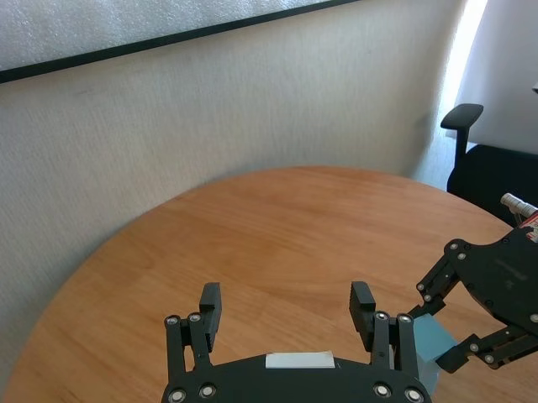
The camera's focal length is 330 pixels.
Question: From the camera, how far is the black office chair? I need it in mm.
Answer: It's roughly 1107 mm from the lens.

